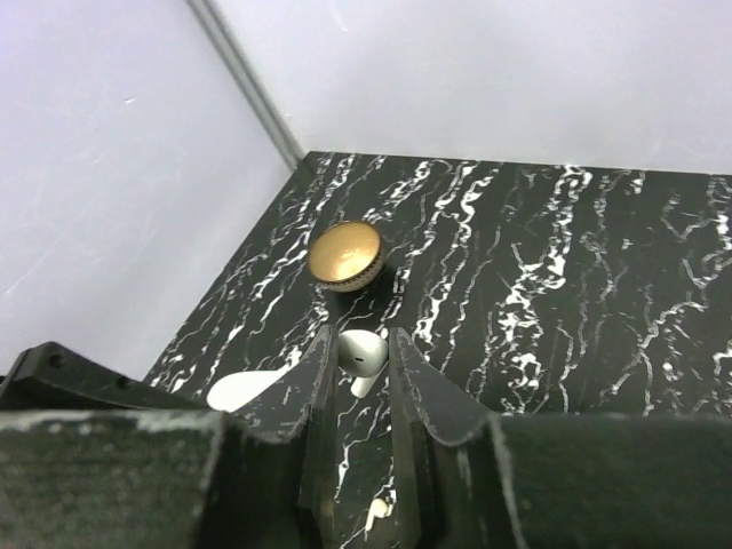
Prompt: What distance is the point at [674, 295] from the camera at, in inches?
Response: 19.3 in

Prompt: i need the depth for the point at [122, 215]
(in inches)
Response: 26.1 in

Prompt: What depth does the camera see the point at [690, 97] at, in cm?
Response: 50.3 cm

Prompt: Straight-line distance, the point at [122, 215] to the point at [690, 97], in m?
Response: 0.758 m

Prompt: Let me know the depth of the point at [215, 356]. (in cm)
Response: 67.0 cm

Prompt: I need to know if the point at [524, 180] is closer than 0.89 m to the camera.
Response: Yes

